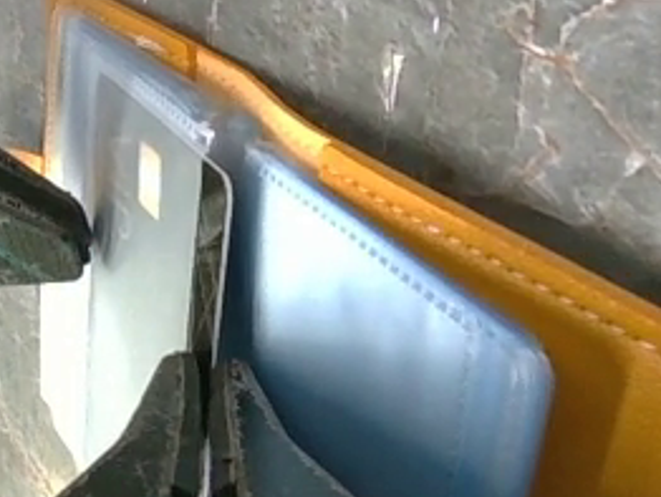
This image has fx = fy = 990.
Please report the distance between the lens and the surface at [450, 389]. Measure in cm. Leave out the unit.
10.6
quick q: the surface at [515, 490] farther from cam than the surface at [66, 114]? (yes/no)
no
How far away does the surface at [369, 180] sit from the point where this was shot (cm)? Leave out the unit.
11.9
Let me know the depth of the surface at [341, 200]. Measure in cm. Leave out the unit.
12.3
